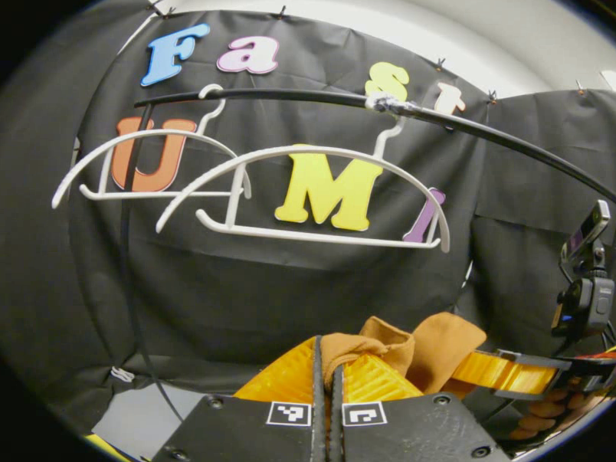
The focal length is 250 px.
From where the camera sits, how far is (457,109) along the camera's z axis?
2.337 ft

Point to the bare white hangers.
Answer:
(307, 195)

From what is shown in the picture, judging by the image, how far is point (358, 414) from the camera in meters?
0.058

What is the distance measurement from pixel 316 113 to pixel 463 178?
0.602 metres

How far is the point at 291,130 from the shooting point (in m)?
0.680

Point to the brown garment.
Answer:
(430, 341)

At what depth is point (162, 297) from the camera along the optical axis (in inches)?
28.10

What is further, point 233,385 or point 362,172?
point 233,385

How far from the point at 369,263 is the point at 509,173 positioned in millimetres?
675

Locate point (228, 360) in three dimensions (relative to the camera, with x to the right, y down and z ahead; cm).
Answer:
(-34.2, 59.6, 84.9)

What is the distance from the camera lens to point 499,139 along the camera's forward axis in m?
0.174

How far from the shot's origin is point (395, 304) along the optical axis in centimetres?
87.6

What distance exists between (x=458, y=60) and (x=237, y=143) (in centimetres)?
102.7

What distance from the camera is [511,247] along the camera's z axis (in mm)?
689

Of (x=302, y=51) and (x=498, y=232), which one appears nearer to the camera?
(x=302, y=51)

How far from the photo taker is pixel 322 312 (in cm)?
83.2

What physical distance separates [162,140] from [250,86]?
1.044 feet

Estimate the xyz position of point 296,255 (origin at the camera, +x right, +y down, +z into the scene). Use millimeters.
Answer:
(-35, 84, 749)

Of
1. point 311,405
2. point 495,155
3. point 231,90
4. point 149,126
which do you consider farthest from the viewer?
point 495,155
